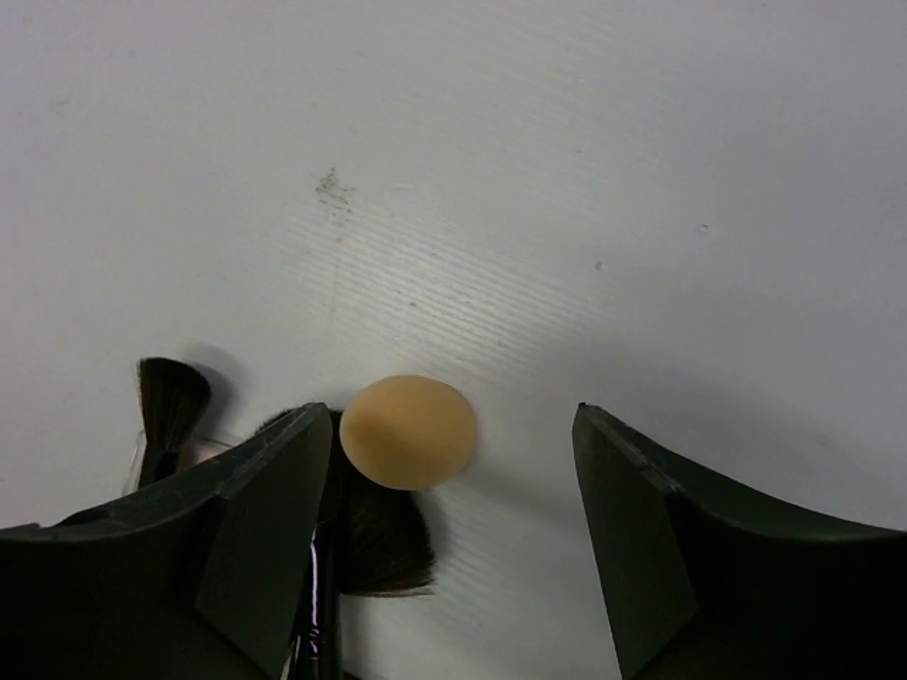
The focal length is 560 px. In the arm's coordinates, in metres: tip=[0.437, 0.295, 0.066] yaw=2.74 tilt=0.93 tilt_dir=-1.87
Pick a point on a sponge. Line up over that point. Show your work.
Sponge: pixel (408, 432)
Going straight down, the gripper lands at: (469, 406)
Offset right in the picture ≈ -0.019 m
Offset up in the picture ≈ -0.008 m
Picture right, in the arm's axes = (cos(yaw), sin(yaw)) = (cos(2.74), sin(2.74)) = (-0.920, 0.391)
Picture up, in the arm's axes = (-sin(yaw), cos(yaw)) = (-0.391, -0.920)
Move = offset right × picture right + offset up × picture up = -0.019 × (-0.920, 0.391) + (-0.008) × (-0.391, -0.920) = (0.021, 0.000) m
Goal = tip + move = (0.437, 0.295) + (0.021, 0.000) = (0.458, 0.295) m
Distance to move = √(0.021² + 0.000²) = 0.021 m
Lined up before the move (within 0.02 m)? 0.021 ≥ 0.02, so no
